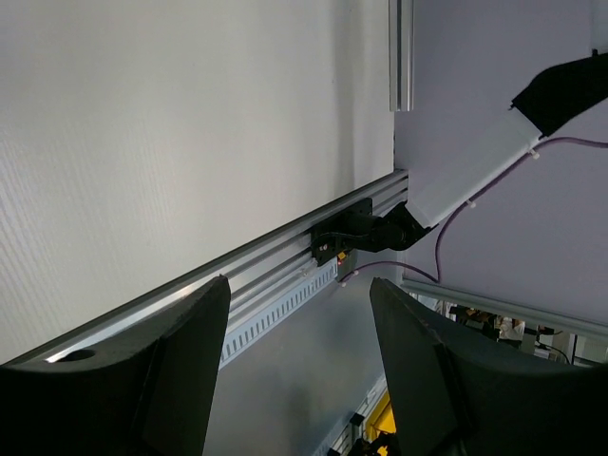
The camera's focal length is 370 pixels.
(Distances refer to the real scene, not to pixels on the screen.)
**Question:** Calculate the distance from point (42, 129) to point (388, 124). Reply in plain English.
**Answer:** About 0.624 m, straight-line.

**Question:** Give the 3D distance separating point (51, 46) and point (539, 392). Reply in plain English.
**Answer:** Looks like 0.340 m.

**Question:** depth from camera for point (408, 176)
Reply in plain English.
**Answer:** It's roughly 0.878 m from the lens.

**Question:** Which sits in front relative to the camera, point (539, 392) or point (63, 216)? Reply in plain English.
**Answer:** Point (539, 392) is the nearer one.

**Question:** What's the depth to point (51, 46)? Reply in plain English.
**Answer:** Roughly 0.263 m from the viewpoint.

